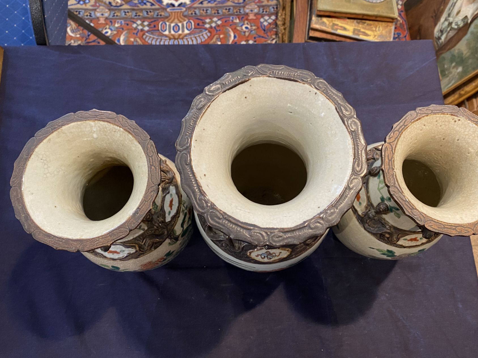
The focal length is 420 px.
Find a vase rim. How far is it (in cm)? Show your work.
Pixel: (252, 229)
Edges: (180, 132), (360, 189)
Span in pixels = √((360 - 180)² + (189 - 132)²) = 189 px
True span ≈ 23.1 cm
Distance from the camera = focal length × true span / span in pixels = 420 × 23.1 / 189 = 51.3 cm
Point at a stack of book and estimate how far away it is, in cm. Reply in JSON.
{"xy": [338, 8], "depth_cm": 112.1}
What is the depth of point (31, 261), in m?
0.75
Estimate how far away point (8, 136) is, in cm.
81.8
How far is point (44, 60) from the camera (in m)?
0.87
